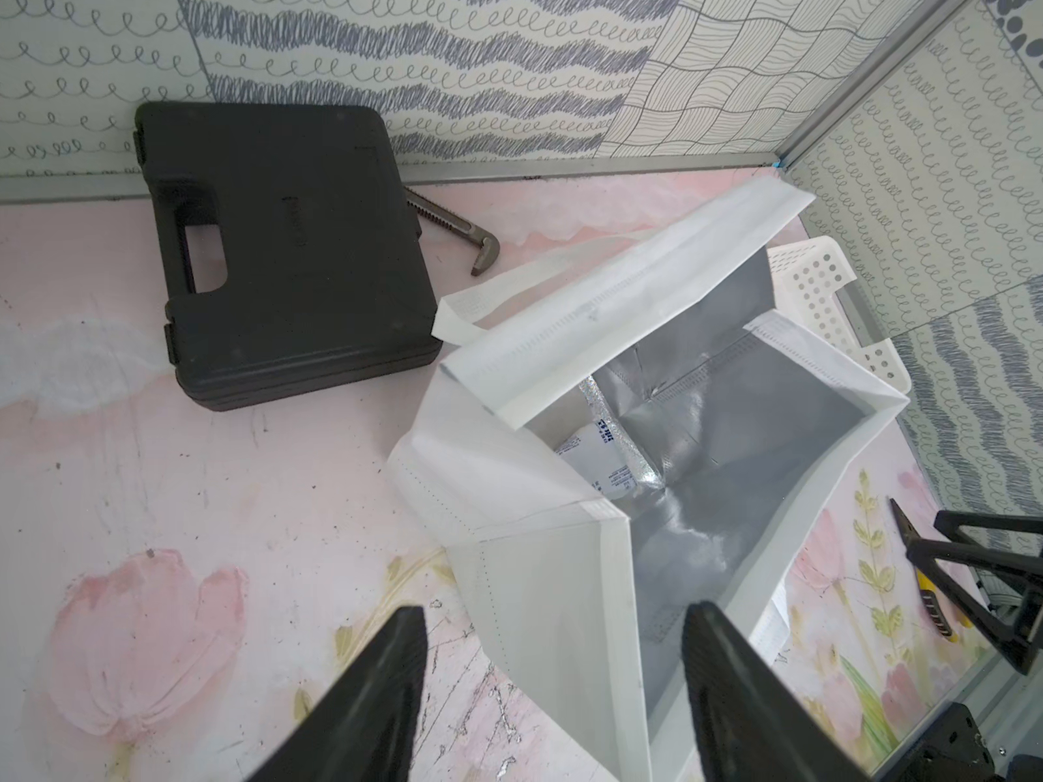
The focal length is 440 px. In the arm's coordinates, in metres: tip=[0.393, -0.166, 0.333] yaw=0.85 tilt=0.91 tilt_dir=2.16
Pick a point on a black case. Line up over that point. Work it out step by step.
Black case: at (317, 316)
Where the gripper would land: (439, 594)
Error right in the picture: about -0.116 m
Error up in the picture: about 0.185 m
Picture right, in the arm's axes = (cos(yaw), sin(yaw)) = (cos(0.85), sin(0.85)) = (0.660, 0.751)
Picture up, in the arm's axes = (-sin(yaw), cos(yaw)) = (-0.751, 0.660)
Move = error right * picture right + error up * picture up = -0.116 * (0.660, 0.751) + 0.185 * (-0.751, 0.660) = (-0.215, 0.035) m
Target = tip + move = (0.393, -0.166) + (-0.215, 0.035) = (0.178, -0.131) m
Distance to move = sqrt((-0.215)^2 + 0.035^2) = 0.218 m
Lined up already (within 0.02 m)? 0.218 >= 0.02, so no
